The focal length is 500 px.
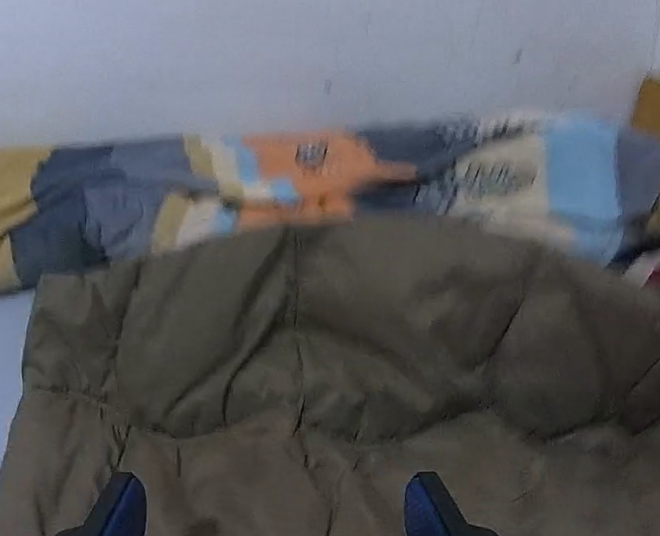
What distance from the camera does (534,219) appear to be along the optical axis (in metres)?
0.662

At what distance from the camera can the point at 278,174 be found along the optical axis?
66.6 cm

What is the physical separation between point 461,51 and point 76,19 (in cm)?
79.0

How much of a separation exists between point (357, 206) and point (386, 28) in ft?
1.756

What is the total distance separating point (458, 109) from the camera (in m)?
1.068

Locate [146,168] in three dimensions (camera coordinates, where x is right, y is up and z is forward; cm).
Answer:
(-22.4, 13.0, 58.9)

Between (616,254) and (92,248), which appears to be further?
(616,254)

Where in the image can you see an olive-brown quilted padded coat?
(361, 392)

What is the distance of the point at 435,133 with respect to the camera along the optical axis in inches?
30.01

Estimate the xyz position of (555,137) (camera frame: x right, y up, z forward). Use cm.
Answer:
(35.5, 21.5, 72.2)

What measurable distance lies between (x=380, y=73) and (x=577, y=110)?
0.528 m

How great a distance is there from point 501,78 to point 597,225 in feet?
1.749

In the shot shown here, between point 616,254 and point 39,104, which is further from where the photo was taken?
point 39,104

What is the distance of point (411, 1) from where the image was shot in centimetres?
94.2

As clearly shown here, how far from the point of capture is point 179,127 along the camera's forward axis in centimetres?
95.9

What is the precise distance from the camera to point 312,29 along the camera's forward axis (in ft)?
3.061

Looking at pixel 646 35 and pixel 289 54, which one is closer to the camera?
pixel 289 54

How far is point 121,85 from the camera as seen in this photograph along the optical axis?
892mm
